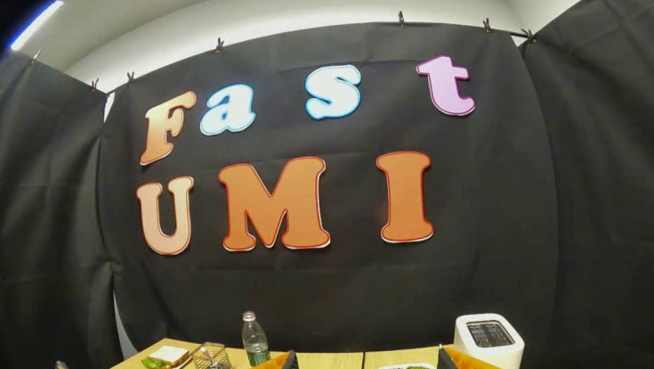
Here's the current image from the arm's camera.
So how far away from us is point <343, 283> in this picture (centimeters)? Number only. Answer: 77.6
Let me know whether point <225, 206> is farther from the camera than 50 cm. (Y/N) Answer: Y.
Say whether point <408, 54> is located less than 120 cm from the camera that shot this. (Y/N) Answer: Y.
